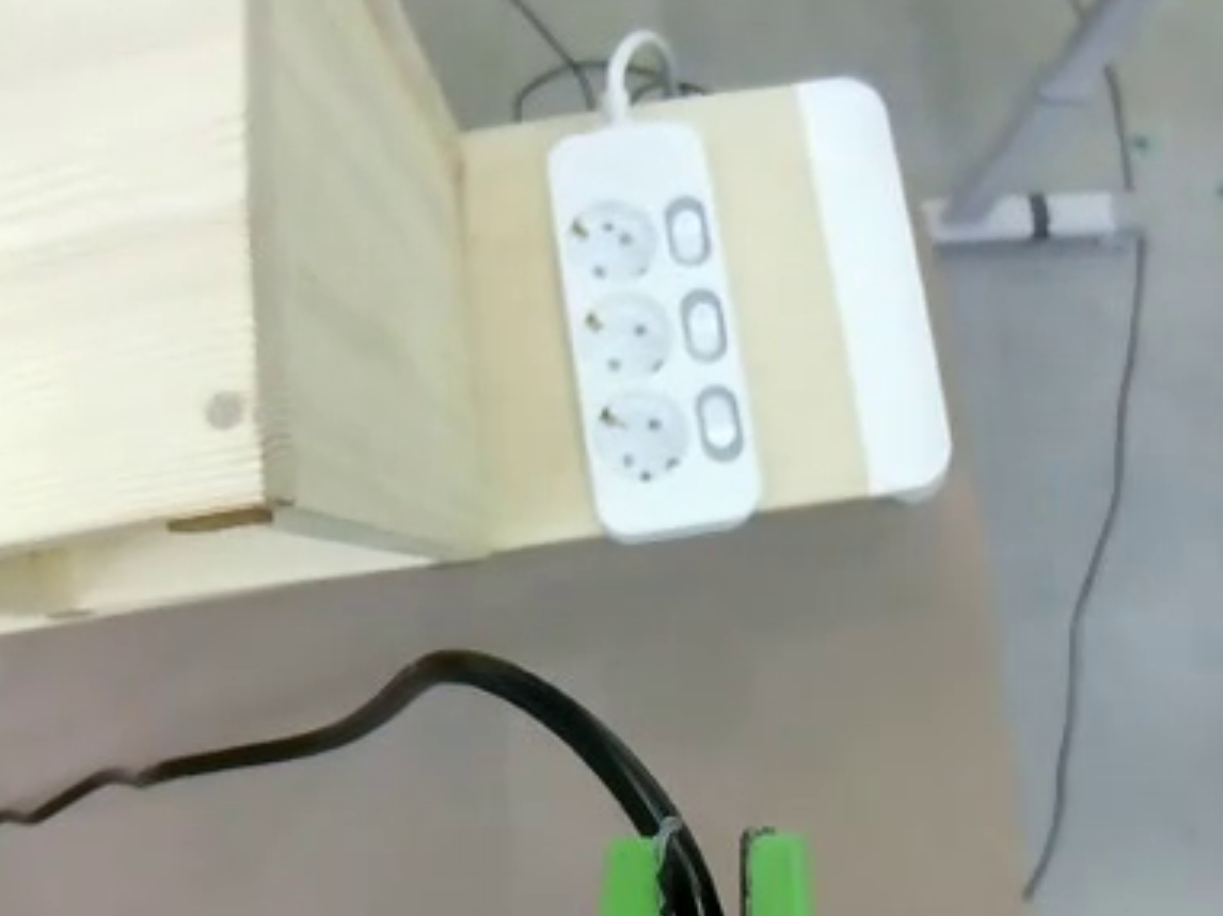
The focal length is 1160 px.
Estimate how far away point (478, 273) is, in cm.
51.3
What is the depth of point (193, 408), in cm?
21.9
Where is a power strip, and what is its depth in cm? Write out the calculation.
Location: (664, 408)
Opposite edges: (571, 340), (733, 317)
Apparent size = √((733 - 571)² + (340 - 317)²) = 164 px
True size ≈ 6.7 cm
Depth = focal length · true size / apparent size = 1160 · 6.7 / 164 = 47.4 cm
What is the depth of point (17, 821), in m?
0.557
